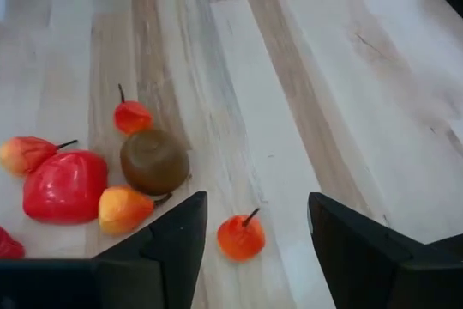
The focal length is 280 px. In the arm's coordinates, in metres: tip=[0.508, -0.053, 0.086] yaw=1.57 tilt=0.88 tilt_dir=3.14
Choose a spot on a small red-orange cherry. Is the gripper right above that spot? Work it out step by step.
Small red-orange cherry: pixel (240, 238)
Where the gripper would land: (249, 242)
Gap right in the picture ≈ -0.006 m
Gap up in the picture ≈ 0.003 m
Picture right, in the arm's axes = (cos(yaw), sin(yaw)) = (cos(1.57), sin(1.57)) = (0.001, 1.000)
Picture up, in the arm's axes = (-sin(yaw), cos(yaw)) = (-1.000, 0.001)
Move = gap right × picture right + gap up × picture up = -0.006 × (0.001, 1.000) + 0.003 × (-1.000, 0.001) = (-0.003, -0.006) m
Goal = tip + move = (0.508, -0.053) + (-0.003, -0.006) = (0.505, -0.059) m
Length of the move = √((-0.003)² + (-0.006)²) = 0.007 m
Lined up (within 0.02 m)? 0.007 < 0.02, so yes
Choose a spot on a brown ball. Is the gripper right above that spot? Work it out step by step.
Brown ball: pixel (155, 160)
Where the gripper would land: (249, 242)
Gap right in the picture ≈ -0.064 m
Gap up in the picture ≈ 0.055 m
Picture right, in the arm's axes = (cos(yaw), sin(yaw)) = (cos(1.57), sin(1.57)) = (0.001, 1.000)
Picture up, in the arm's axes = (-sin(yaw), cos(yaw)) = (-1.000, 0.001)
Move = gap right × picture right + gap up × picture up = -0.064 × (0.001, 1.000) + 0.055 × (-1.000, 0.001) = (-0.055, -0.064) m
Goal = tip + move = (0.508, -0.053) + (-0.055, -0.064) = (0.453, -0.117) m
Length of the move = √((-0.055)² + (-0.064)²) = 0.084 m
Lined up (within 0.02 m)? 0.084 ≥ 0.02, so no
